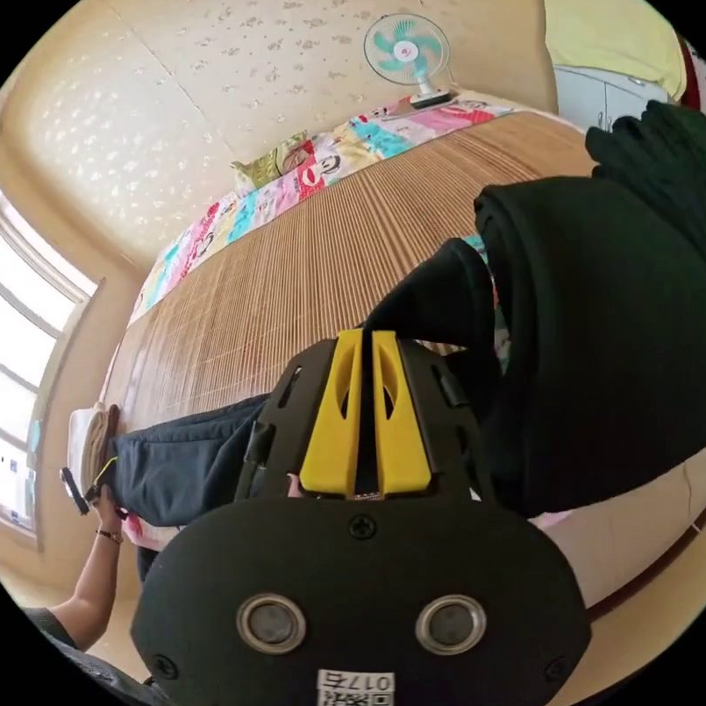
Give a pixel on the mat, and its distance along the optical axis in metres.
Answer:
[292,277], 0.481 metres

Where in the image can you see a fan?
(406, 52)

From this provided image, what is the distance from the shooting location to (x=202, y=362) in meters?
0.49

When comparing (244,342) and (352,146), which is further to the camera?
(352,146)

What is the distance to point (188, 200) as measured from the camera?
1107 mm

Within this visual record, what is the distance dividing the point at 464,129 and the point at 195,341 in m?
0.93

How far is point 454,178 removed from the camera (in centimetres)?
39.6

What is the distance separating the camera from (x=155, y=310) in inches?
32.80

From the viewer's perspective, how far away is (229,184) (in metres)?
1.09

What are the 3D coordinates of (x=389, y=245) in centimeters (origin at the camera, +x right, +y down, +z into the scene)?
(6.3, -18.5, 39.5)

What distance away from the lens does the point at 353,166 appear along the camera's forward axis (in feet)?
2.02

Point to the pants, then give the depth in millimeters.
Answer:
(187, 461), 346 millimeters

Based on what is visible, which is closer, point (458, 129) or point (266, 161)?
point (458, 129)

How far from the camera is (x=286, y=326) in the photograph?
422 millimetres

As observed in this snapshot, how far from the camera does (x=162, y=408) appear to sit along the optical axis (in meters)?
0.50

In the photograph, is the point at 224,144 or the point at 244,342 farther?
the point at 224,144

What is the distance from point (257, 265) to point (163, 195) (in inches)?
48.70

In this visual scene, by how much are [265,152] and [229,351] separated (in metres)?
1.19

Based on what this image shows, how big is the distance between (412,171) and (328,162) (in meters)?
0.42

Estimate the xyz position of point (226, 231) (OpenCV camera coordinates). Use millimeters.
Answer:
(-505, -466, 825)
